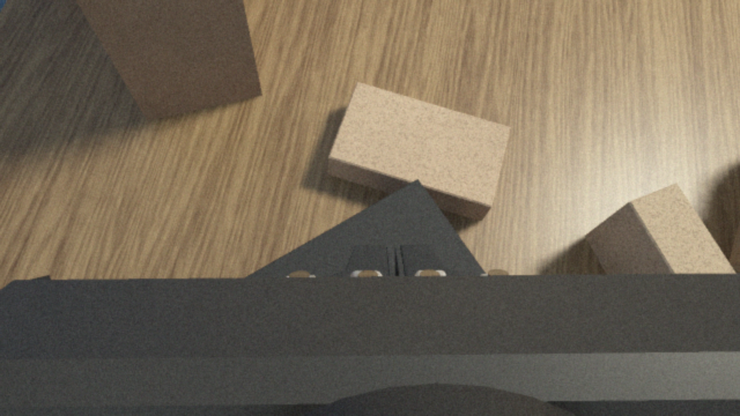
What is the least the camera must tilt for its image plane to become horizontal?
About 22 degrees
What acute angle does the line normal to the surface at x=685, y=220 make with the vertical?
About 0 degrees
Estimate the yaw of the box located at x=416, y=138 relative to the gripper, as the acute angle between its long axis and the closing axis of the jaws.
About 18 degrees
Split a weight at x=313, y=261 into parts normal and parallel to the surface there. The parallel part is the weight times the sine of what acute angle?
About 0 degrees
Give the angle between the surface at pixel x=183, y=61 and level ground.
About 90 degrees
